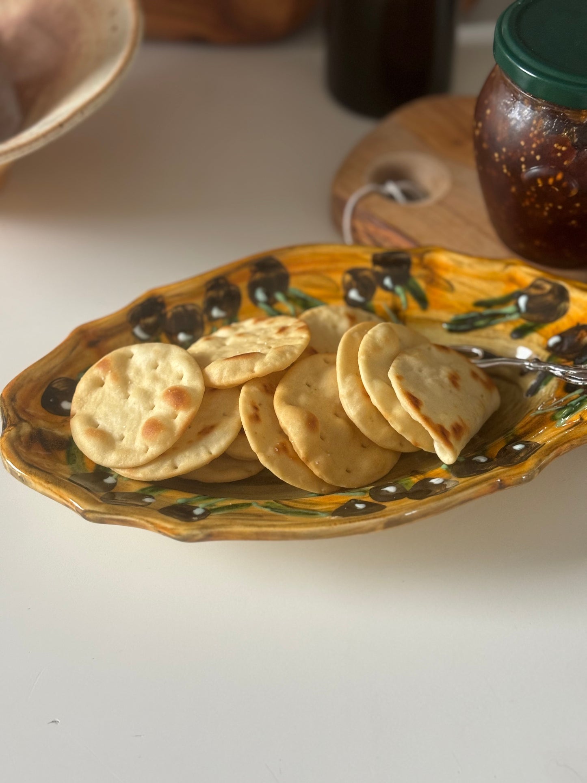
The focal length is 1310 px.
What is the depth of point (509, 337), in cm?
64.8
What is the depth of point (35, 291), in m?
0.751
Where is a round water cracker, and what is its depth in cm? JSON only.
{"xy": [135, 404], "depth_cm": 59.4}
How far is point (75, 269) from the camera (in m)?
0.764
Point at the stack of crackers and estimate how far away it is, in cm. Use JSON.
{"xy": [281, 402], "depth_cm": 58.1}
